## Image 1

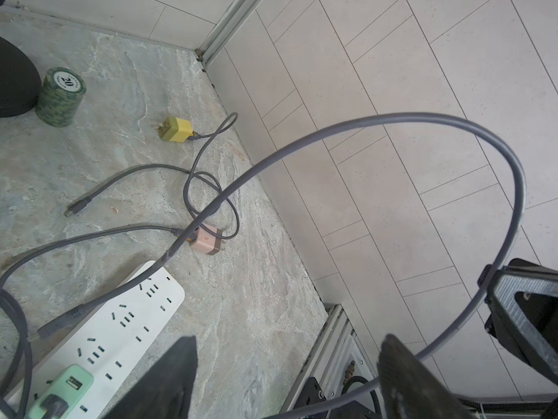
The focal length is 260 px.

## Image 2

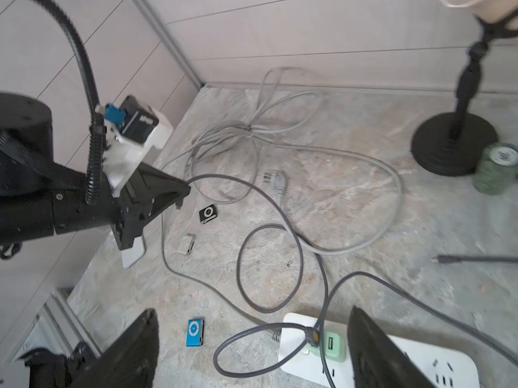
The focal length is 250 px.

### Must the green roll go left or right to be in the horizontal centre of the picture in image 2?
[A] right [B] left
B

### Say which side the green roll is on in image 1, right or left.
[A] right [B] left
B

